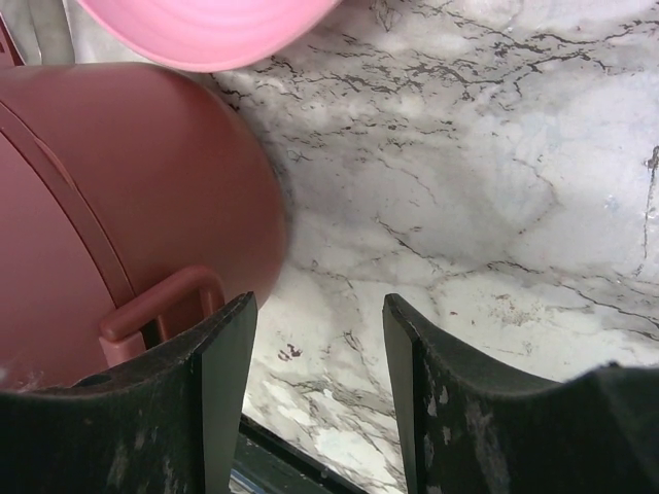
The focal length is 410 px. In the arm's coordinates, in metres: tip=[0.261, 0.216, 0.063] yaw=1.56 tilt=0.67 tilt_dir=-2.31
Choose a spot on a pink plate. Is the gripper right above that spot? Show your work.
Pink plate: at (188, 35)
Where the gripper would land: (374, 252)
Offset right in the image: about -0.078 m
Offset up in the image: about 0.092 m
Image right, in the arm's axes = (cos(yaw), sin(yaw)) = (cos(1.56), sin(1.56)) = (0.011, 1.000)
Image up, in the arm's axes = (-sin(yaw), cos(yaw)) = (-1.000, 0.011)
Move = offset right * image right + offset up * image up = -0.078 * (0.011, 1.000) + 0.092 * (-1.000, 0.011) = (-0.093, -0.077) m
New position = tip + move = (0.261, 0.216) + (-0.093, -0.077) = (0.168, 0.139) m
Length of the move = sqrt((-0.093)^2 + (-0.077)^2) = 0.121 m
Lined up (within 0.02 m)? 0.121 >= 0.02, so no
